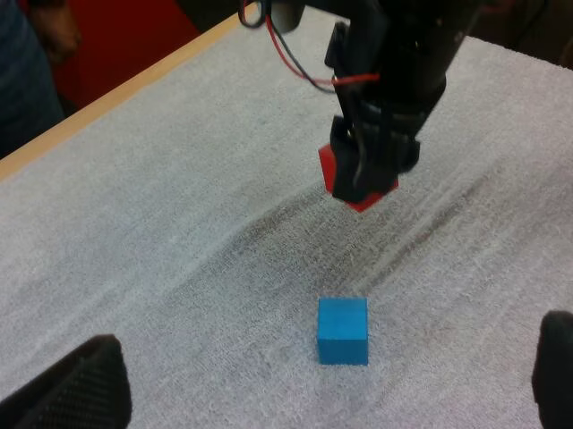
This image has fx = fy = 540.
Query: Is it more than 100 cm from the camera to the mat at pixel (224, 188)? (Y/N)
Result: N
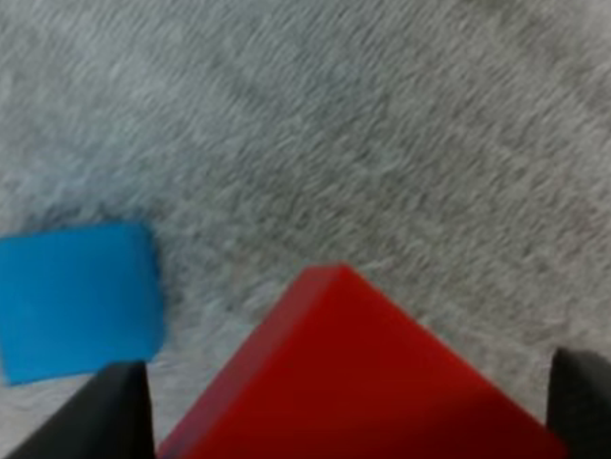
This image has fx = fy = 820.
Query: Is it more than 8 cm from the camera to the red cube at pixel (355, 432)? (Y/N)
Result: Y
